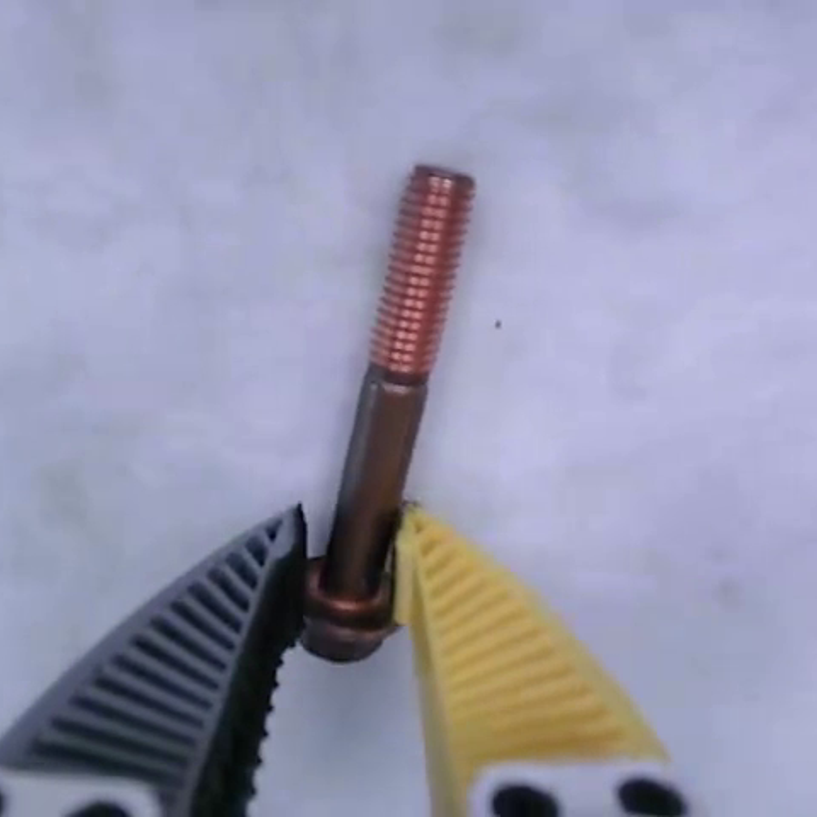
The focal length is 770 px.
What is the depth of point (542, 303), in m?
0.121
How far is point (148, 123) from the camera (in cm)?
11.8
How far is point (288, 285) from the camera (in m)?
0.124
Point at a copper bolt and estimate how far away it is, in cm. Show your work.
Position in the image: (392, 392)
Edges: (338, 660), (434, 167)
Size in pixels = √((434 − 338)² + (660 − 167)²) = 502 px
Physical size ≈ 7.6 cm
Depth = focal length × physical size / size in pixels = 770 × 7.6 / 502 = 11.7 cm
